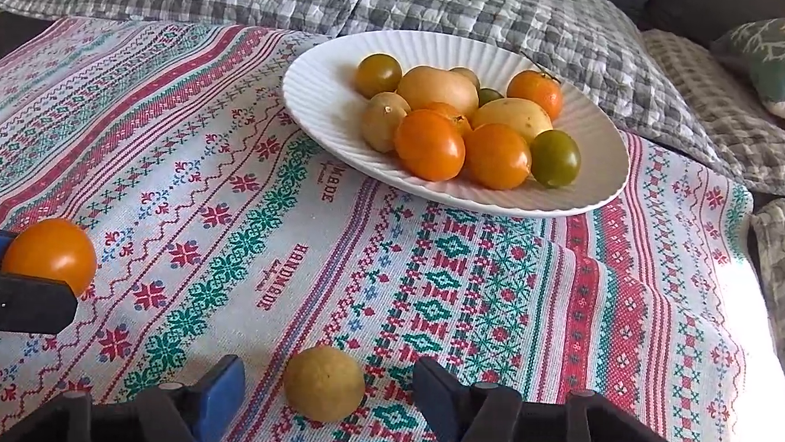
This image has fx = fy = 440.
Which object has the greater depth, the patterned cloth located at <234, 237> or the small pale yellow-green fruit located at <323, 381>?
The patterned cloth.
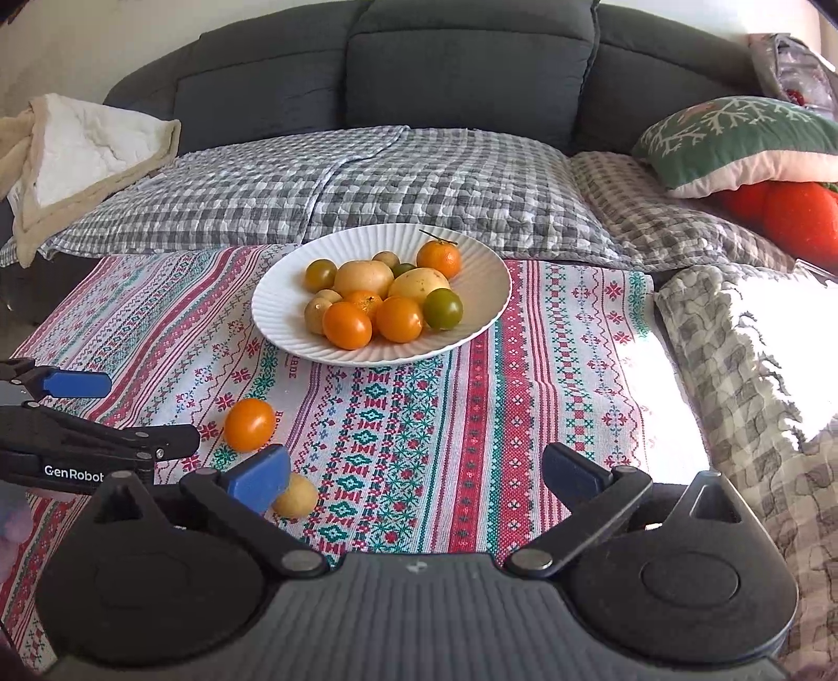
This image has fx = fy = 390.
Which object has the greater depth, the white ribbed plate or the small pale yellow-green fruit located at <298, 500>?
The white ribbed plate.
